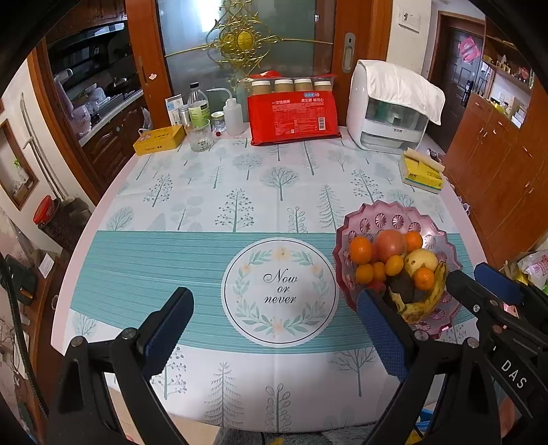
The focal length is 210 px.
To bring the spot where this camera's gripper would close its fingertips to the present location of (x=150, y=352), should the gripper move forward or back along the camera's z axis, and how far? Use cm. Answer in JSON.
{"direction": "back", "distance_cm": 6.7}

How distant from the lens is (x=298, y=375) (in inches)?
10.56

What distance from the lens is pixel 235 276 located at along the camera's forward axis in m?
0.370

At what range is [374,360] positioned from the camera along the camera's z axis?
27.1 centimetres

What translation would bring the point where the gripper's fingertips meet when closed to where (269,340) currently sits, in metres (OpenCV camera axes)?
(-0.006, 0.136, 0.173)

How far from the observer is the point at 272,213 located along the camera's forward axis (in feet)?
1.488

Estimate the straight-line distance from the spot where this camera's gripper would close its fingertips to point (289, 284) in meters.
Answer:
0.238

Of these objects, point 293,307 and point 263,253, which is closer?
point 293,307

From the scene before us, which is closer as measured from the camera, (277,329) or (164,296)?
(277,329)

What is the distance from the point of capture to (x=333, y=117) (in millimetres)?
584

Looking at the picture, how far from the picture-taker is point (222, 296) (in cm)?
34.7

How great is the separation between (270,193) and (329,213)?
0.144 m

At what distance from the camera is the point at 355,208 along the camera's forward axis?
0.460 metres

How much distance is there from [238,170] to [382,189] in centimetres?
39.0

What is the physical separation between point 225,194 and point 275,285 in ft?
0.839

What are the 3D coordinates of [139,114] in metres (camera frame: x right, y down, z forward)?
(-1.209, -1.070, 1.411)

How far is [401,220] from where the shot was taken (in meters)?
0.379

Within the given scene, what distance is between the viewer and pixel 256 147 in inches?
24.06

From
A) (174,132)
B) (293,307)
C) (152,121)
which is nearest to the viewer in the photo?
(293,307)

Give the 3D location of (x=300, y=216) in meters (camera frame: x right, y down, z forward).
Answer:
(0.060, -0.035, 0.450)

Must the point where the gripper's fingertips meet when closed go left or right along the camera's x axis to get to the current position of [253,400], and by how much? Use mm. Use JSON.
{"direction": "left", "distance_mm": 29}

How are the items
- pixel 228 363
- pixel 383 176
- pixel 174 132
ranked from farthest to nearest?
pixel 174 132 > pixel 383 176 > pixel 228 363

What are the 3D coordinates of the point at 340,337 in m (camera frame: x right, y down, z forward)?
(0.111, 0.171, 0.302)

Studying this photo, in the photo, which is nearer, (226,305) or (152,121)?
(226,305)

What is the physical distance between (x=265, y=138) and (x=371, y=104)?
334 millimetres

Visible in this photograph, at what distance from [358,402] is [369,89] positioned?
679 mm

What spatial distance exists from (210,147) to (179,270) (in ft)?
1.395
